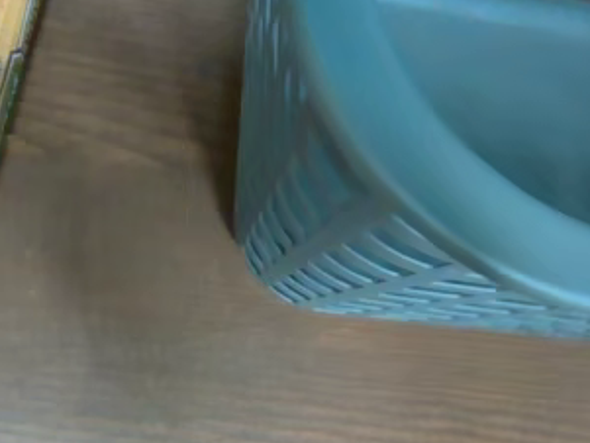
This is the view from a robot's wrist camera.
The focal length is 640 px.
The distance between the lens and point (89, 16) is 413 mm.
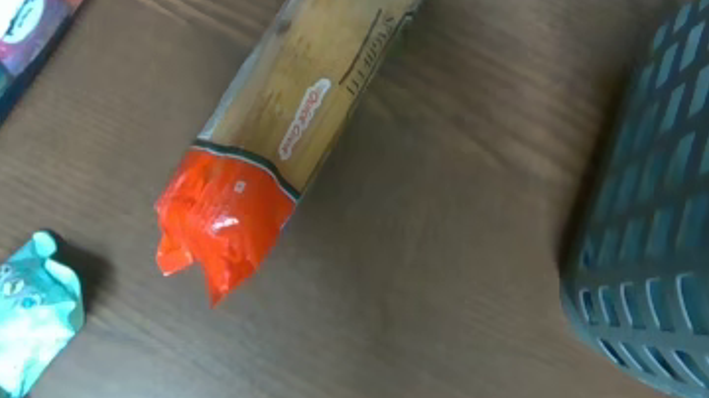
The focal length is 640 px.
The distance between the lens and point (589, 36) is 433 mm.
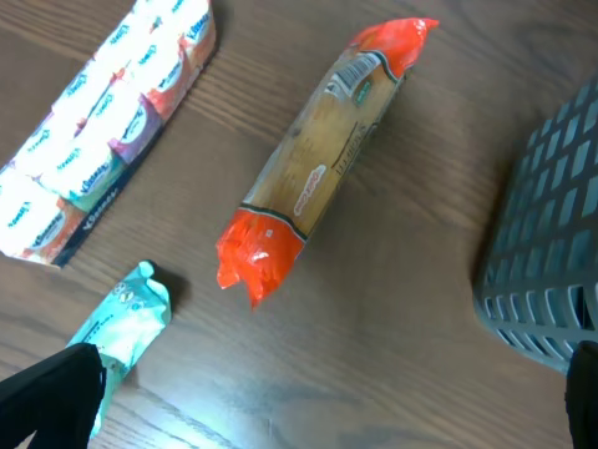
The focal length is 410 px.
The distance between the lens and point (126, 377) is 341 mm.
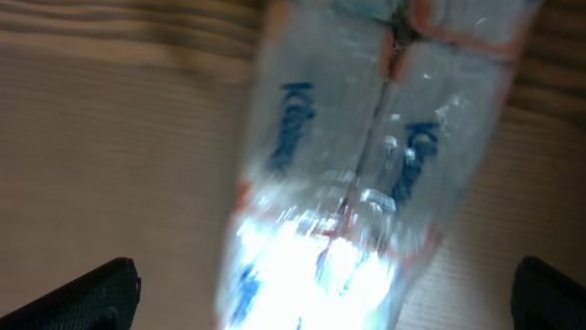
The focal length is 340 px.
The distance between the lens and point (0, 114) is 176 mm.
